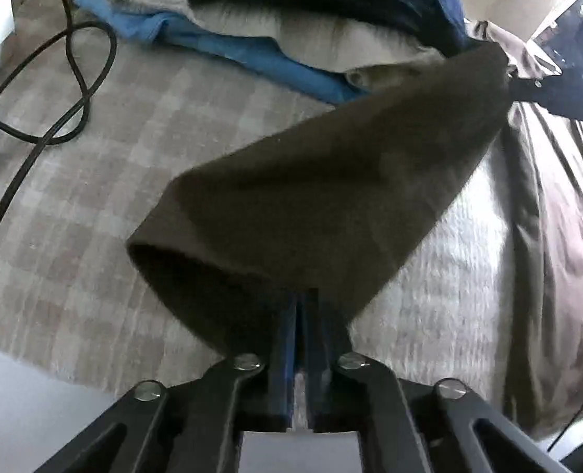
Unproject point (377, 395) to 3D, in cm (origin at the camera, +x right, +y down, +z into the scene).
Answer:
(1.9, 3.7, 6.5)

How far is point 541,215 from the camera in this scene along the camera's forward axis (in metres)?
0.21

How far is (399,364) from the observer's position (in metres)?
0.15

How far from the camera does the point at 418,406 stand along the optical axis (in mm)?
67

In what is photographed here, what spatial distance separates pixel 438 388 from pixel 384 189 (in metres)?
0.10

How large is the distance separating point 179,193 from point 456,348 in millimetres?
180

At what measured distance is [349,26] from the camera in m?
0.15

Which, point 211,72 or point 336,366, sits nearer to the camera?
point 336,366

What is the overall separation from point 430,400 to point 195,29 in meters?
0.20

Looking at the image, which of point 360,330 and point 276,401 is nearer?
point 276,401

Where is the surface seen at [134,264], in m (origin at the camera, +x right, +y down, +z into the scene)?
(-0.068, 0.013, 0.126)

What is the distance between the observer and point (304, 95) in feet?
0.62

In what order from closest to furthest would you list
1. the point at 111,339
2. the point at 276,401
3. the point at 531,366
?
the point at 276,401
the point at 111,339
the point at 531,366

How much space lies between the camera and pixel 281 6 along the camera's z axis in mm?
146

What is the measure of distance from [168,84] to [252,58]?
0.05 meters

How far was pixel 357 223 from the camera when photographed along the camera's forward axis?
0.14 meters

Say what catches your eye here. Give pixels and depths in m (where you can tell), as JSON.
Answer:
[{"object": "brown garment", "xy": [347, 167]}, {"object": "plaid cloth", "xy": [107, 152], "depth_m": 0.138}]

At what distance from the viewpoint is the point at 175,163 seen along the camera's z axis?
14.9 cm
